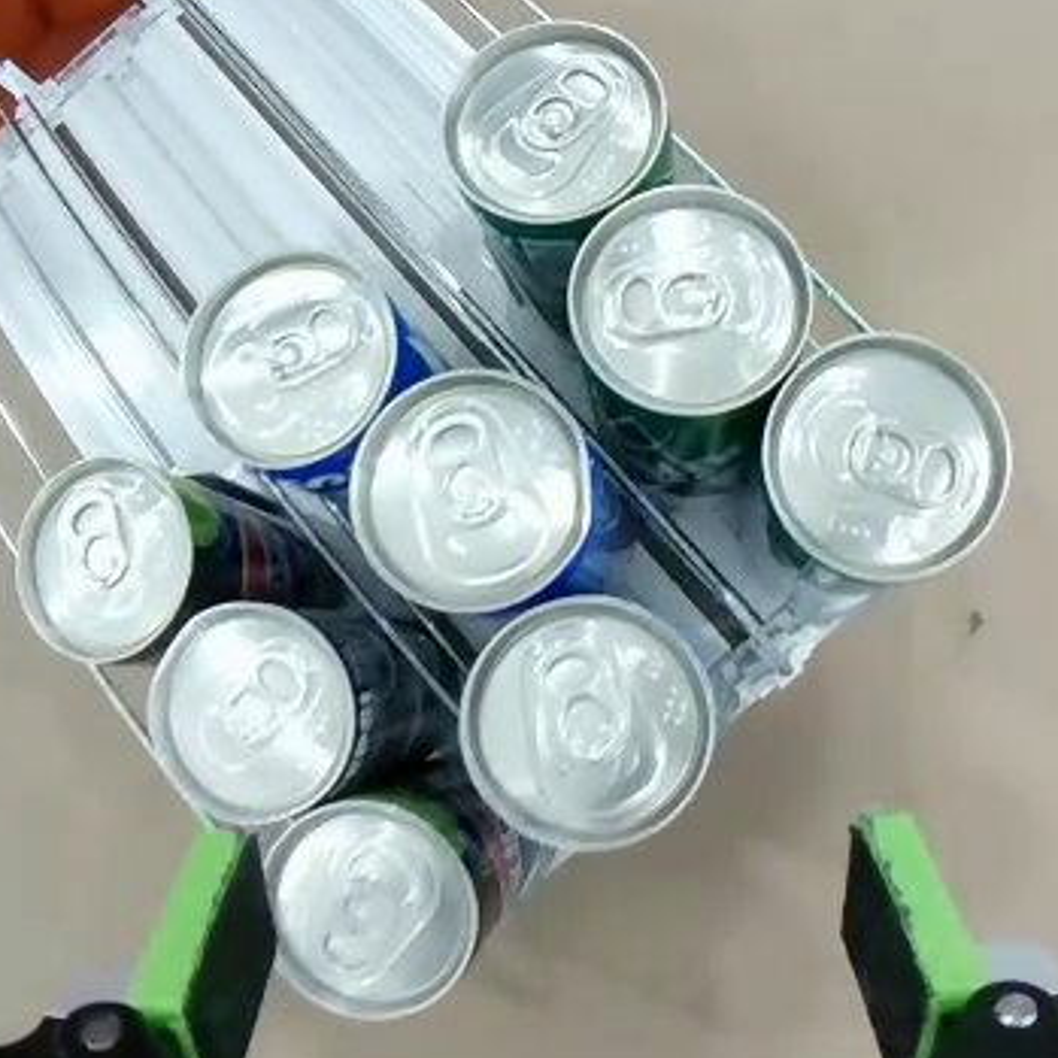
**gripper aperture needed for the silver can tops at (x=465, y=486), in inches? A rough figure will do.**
2

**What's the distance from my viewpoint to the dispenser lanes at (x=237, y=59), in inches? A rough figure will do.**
16

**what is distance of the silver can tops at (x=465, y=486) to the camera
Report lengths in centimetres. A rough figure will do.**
23

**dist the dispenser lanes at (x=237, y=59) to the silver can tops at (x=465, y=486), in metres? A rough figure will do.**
0.27

